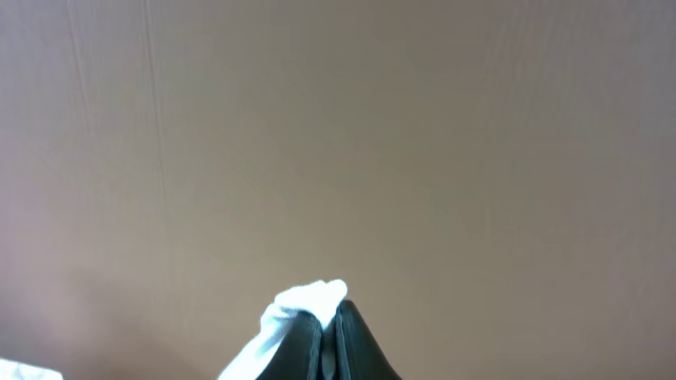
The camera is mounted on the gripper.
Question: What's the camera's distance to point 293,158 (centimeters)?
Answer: 33.7 centimeters

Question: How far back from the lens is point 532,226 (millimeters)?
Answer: 310 millimeters

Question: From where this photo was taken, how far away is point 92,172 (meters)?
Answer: 0.411 meters

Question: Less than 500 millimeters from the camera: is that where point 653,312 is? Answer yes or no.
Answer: Yes

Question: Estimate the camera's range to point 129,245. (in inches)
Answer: 17.5 inches

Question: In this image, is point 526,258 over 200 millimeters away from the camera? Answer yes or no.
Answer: Yes

